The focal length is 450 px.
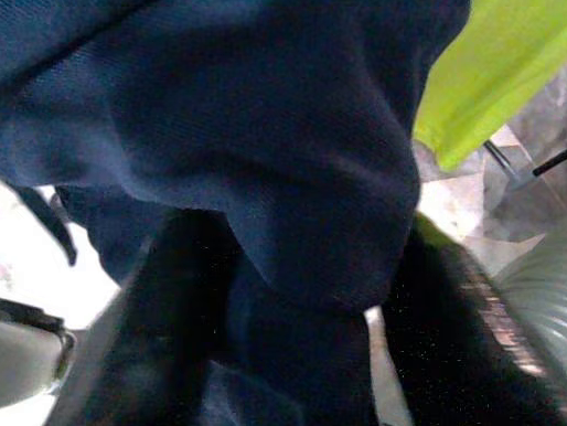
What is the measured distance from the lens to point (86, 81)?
7.0 cm

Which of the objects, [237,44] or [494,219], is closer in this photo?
[237,44]

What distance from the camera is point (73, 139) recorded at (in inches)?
3.16

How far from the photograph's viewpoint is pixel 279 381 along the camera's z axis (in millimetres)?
72

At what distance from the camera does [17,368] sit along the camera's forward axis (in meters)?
0.35

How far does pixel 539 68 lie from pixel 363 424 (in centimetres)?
66.4

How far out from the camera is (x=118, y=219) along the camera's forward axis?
0.388ft

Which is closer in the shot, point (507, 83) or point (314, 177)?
point (314, 177)

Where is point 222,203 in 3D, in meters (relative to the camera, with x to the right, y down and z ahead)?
(-0.009, -0.001, 0.068)

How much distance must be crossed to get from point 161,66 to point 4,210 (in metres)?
0.86

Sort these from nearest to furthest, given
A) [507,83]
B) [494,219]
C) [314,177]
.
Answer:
1. [314,177]
2. [507,83]
3. [494,219]

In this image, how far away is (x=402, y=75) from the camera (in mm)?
73

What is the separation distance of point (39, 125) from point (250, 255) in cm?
4.7

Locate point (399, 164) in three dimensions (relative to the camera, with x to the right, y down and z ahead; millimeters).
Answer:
(18, -7, 68)

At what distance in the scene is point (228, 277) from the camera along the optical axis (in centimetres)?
7.8

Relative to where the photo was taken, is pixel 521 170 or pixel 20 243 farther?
pixel 521 170

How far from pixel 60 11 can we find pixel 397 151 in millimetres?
55

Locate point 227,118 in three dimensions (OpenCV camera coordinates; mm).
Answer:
(-8, -13, 63)

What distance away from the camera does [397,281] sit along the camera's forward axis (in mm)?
79

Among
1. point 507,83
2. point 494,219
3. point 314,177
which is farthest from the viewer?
point 494,219

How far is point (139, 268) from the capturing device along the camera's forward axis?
0.07 metres

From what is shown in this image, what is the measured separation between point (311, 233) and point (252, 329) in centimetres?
1.9

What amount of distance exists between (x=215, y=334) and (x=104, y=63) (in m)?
0.05
